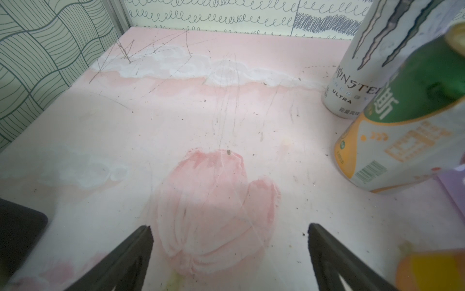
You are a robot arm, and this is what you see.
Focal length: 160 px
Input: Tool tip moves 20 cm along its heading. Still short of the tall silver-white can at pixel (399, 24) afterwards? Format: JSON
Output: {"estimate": false}
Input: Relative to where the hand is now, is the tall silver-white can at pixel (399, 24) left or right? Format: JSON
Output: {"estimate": "right"}
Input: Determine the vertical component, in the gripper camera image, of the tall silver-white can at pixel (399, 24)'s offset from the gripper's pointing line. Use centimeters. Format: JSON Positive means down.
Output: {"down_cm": -10.7}
